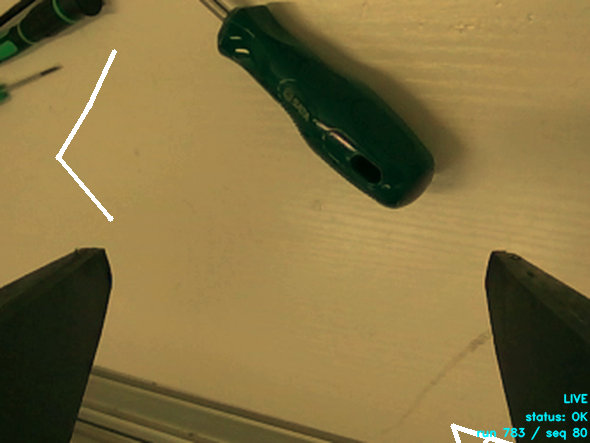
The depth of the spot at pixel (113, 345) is 406 millimetres.
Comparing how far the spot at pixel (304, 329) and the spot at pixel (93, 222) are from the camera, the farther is the spot at pixel (93, 222).
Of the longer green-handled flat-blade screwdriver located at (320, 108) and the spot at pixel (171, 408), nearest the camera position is the longer green-handled flat-blade screwdriver located at (320, 108).
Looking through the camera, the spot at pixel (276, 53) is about 250 millimetres away.
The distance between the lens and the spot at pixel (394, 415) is 313 millimetres.
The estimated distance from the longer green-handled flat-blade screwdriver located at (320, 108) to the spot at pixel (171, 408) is 229 millimetres.
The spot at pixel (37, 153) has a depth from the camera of 378 millimetres.
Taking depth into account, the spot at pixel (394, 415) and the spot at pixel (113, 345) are 177 millimetres apart.
